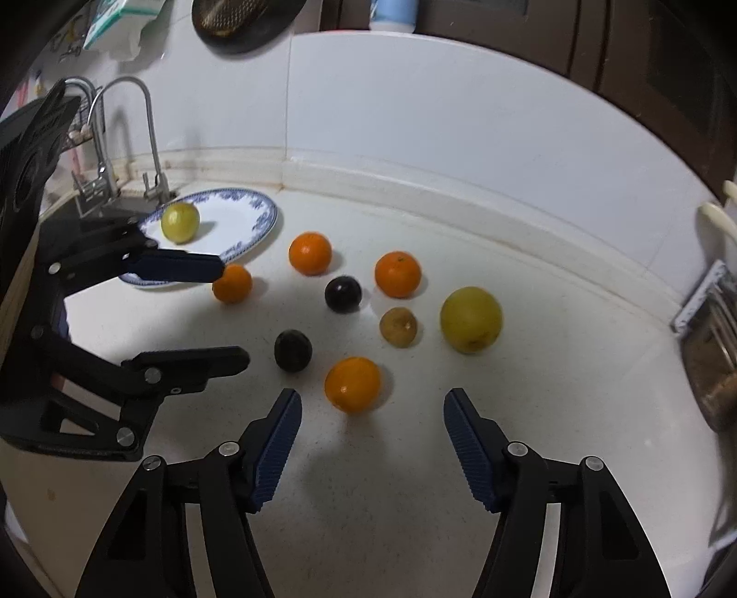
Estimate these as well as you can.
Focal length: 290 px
- Give the 3D distance separating the yellow-green fruit @ (x=472, y=318) and the blue-patterned plate @ (x=236, y=219).
- approximately 30 cm
- Let's figure out how wide the small orange @ (x=354, y=378) is.
- approximately 3 cm
- If I'm looking through this camera, how far away is the yellow-green fruit @ (x=472, y=318)?
- approximately 19 cm
